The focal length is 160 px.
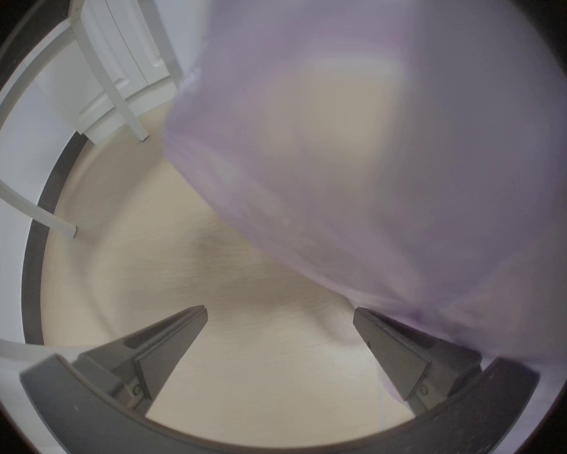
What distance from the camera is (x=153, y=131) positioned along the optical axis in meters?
0.335

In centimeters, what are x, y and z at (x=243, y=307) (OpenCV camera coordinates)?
(-4.6, 9.3, 17.3)

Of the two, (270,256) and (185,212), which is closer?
(270,256)

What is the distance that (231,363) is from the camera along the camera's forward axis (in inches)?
5.83

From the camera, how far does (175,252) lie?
20.1cm

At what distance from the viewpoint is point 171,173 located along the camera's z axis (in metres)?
0.259

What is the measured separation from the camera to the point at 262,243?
201 millimetres

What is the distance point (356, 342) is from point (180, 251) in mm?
251

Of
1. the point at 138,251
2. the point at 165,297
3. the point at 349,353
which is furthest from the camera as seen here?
the point at 138,251

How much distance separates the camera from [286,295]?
177mm

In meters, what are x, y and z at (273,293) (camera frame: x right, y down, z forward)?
(-0.011, 0.076, 0.178)

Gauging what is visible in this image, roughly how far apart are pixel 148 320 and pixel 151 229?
13.9 cm

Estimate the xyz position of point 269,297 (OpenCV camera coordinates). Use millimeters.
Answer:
(-15, 81, 176)

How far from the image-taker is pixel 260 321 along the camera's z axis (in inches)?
6.56

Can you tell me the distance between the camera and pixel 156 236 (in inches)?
8.35

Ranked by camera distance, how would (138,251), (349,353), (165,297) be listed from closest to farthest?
(349,353) < (165,297) < (138,251)

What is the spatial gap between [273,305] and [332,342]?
0.263 feet

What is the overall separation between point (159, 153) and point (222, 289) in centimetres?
33.2

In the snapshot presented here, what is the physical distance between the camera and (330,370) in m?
0.142

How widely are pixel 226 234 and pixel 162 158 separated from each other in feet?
0.821

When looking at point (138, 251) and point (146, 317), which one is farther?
point (138, 251)

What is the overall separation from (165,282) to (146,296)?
45 millimetres

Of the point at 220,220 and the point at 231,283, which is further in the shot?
the point at 220,220
